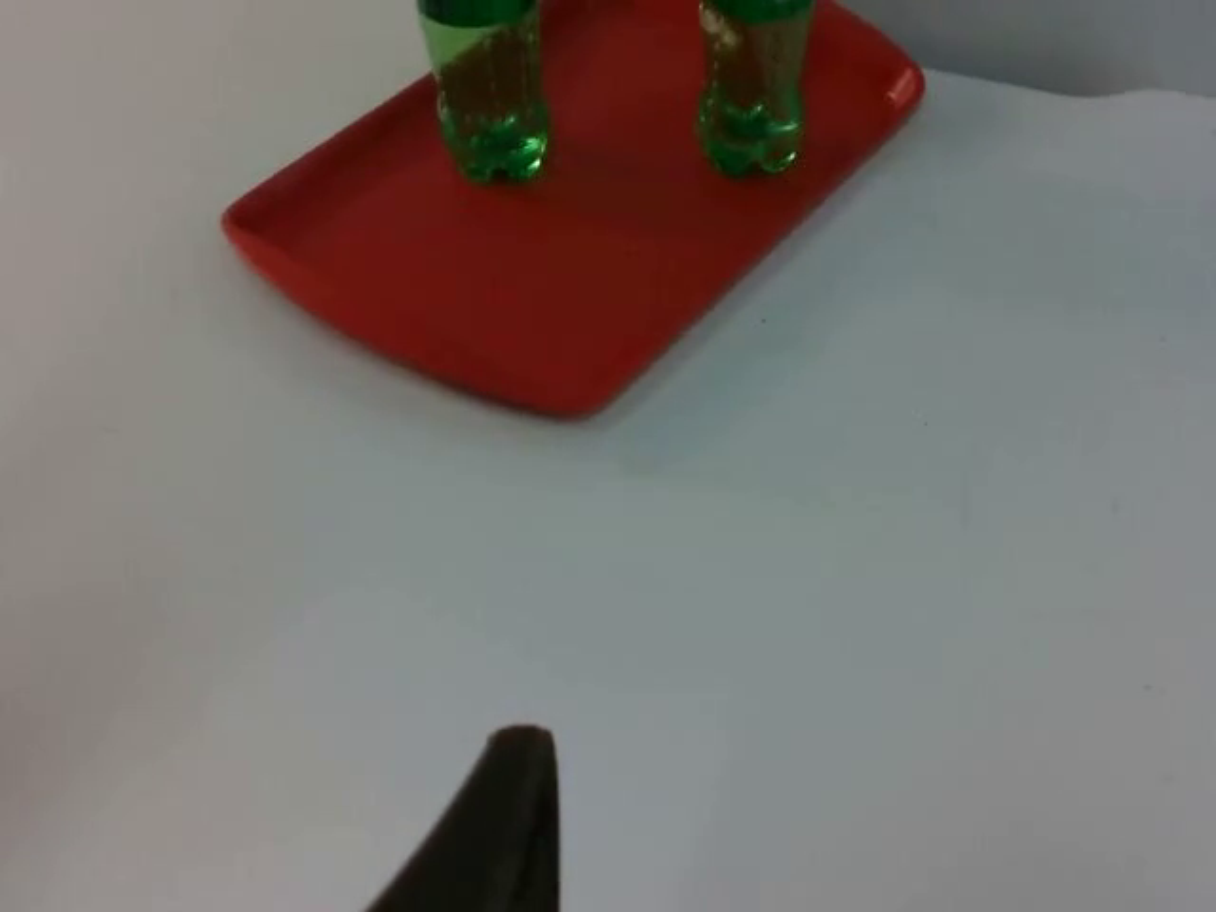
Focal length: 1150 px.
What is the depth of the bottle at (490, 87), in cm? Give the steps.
Real size ≈ 5.4 cm
Edges: (440, 93), (540, 83)
Size in pixels = √((540 − 440)² + (93 − 83)²) = 100 px
Distance from the camera = focal length × real size / size in pixels = 1150 × 5.4 / 100 = 62.1 cm
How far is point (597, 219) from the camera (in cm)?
63.4
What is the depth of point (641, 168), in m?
0.662
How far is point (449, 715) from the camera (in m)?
0.441
